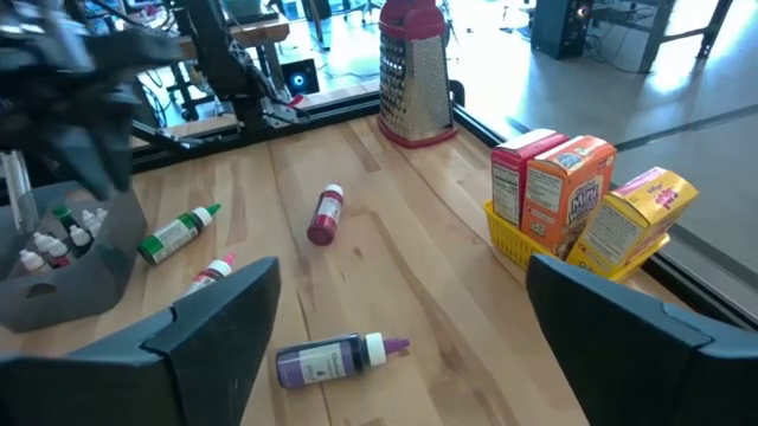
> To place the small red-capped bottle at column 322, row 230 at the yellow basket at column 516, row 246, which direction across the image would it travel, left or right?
right
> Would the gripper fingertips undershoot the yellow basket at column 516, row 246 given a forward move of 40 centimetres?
nope
